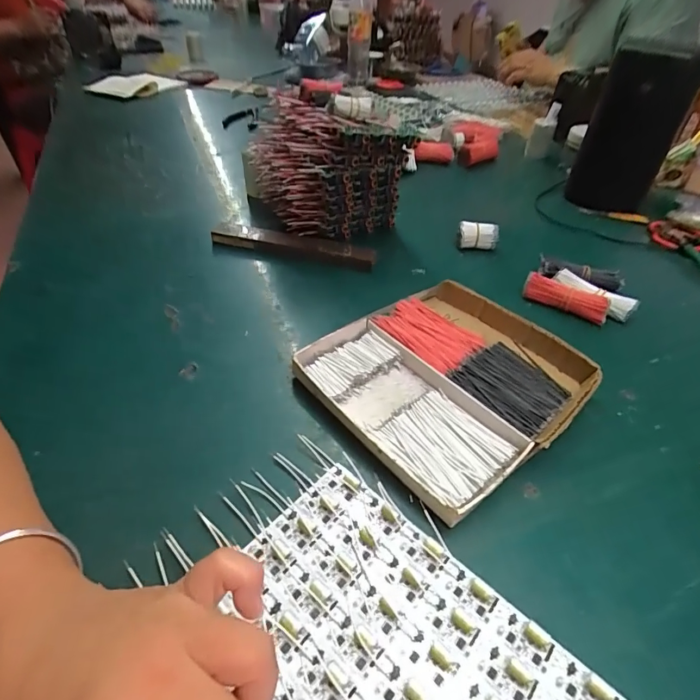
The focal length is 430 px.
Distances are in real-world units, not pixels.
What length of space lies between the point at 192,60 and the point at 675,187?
1.686m

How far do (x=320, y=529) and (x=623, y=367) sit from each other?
324 millimetres

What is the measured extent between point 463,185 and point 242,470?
0.673 metres

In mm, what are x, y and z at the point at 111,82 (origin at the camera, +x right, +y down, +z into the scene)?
(-678, -761, 1223)

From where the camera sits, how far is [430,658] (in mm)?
235

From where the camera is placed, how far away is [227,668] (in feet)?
0.568

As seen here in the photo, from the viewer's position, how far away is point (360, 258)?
0.523 meters

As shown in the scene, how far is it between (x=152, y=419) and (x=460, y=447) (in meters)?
0.251

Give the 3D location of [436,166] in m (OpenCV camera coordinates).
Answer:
(0.158, -0.333, 0.781)

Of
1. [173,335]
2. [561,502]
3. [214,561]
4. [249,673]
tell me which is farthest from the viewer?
[173,335]

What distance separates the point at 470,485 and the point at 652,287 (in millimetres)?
376

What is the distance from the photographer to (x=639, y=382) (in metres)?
0.397

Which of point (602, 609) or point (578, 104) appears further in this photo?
point (578, 104)

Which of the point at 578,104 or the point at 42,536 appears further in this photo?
the point at 578,104

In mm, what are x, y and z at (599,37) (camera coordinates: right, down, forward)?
(524, -657, 903)

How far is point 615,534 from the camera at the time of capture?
0.295 metres

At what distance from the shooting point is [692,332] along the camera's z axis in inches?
18.01

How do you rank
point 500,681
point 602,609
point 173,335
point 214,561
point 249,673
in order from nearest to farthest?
point 249,673 → point 214,561 → point 500,681 → point 602,609 → point 173,335

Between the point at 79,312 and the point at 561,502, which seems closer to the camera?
the point at 561,502

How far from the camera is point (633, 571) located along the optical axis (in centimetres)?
27.8

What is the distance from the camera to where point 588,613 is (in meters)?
0.261

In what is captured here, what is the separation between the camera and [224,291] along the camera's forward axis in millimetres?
473

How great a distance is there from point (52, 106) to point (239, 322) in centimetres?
158.8
